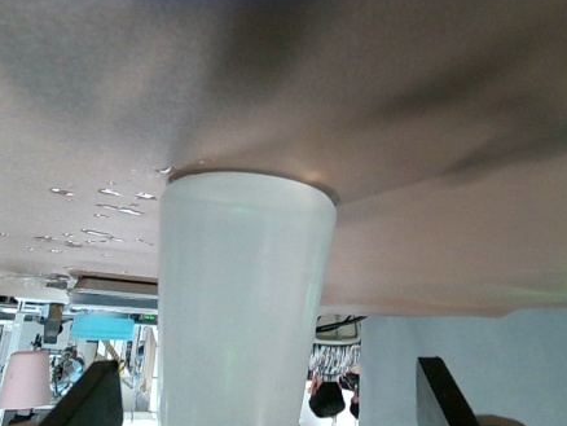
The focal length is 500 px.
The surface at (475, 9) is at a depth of 0.079 m.
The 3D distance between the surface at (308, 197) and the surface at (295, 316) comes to 0.043 m.
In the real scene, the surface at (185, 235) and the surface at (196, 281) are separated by 0.017 m, point to point.
